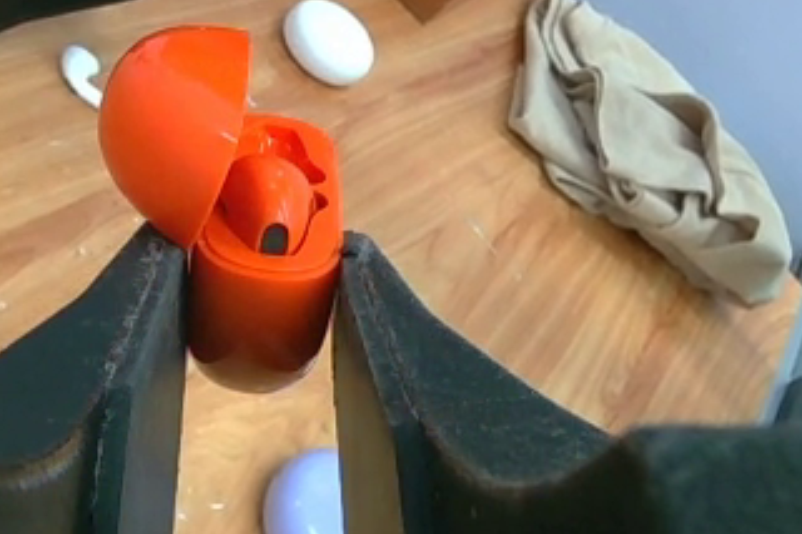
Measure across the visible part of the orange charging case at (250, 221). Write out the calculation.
Actual span ≈ 5.0 cm
Edges: (164, 30), (312, 359)
Apparent span = √((312 - 164)² + (359 - 30)²) = 361 px
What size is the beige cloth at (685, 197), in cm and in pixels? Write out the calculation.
Actual span ≈ 21.1 cm
Edges: (524, 37), (778, 290)
Apparent span = √((778 - 524)² + (290 - 37)²) = 359 px
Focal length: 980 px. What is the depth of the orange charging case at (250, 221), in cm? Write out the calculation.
Depth = focal length · actual span / apparent span = 980 · 5.0 / 361 = 13.6 cm
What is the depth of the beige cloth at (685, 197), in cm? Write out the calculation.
Depth = focal length · actual span / apparent span = 980 · 21.1 / 359 = 57.6 cm
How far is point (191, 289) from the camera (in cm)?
13.3
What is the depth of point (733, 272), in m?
0.553
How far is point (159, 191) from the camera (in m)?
0.127
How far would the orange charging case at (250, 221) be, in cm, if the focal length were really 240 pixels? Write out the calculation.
Depth = focal length · actual span / apparent span = 240 · 5.0 / 361 = 3.3 cm
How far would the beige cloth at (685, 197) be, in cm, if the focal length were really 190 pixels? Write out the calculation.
Depth = focal length · actual span / apparent span = 190 · 21.1 / 359 = 11.2 cm
